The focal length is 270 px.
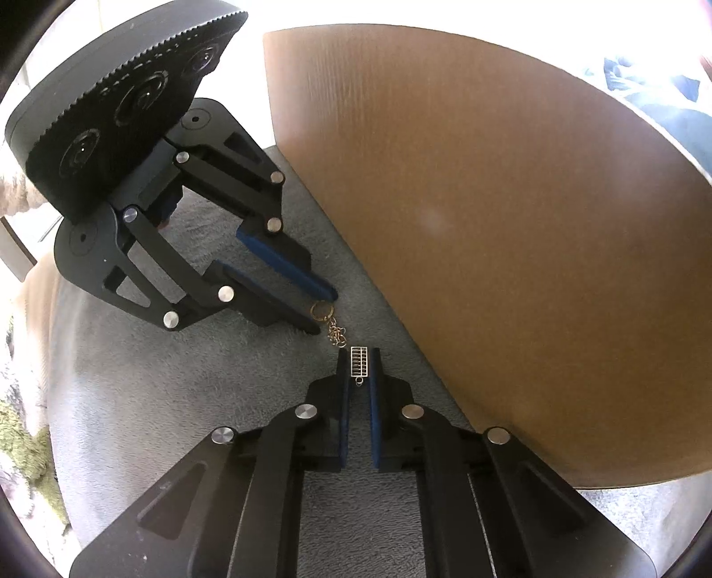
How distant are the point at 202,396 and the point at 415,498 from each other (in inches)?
4.11

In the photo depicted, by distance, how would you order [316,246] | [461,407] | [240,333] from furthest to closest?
[316,246] → [240,333] → [461,407]

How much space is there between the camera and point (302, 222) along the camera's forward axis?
0.555 ft

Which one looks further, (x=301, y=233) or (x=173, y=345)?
(x=301, y=233)

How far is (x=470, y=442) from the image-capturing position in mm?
67

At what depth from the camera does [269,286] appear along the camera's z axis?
14.4 cm

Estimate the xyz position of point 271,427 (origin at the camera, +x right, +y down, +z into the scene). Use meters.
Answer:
(-0.026, 0.038, 0.069)

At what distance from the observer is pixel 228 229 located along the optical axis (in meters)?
0.167

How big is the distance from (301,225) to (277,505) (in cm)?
15.4

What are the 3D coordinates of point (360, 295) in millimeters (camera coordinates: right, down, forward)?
(-2, 1, 141)

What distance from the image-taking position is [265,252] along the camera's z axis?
12.3 centimetres

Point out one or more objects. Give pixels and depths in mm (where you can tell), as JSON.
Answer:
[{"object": "small abacus-like charm", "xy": [359, 363], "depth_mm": 116}, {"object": "thin gold chain", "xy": [336, 334]}]

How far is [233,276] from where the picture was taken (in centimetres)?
10.9

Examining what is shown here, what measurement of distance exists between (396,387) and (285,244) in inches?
3.27

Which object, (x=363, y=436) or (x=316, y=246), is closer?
(x=363, y=436)

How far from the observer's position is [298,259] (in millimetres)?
130

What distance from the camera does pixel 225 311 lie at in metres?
0.132

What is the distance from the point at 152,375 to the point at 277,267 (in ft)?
0.297
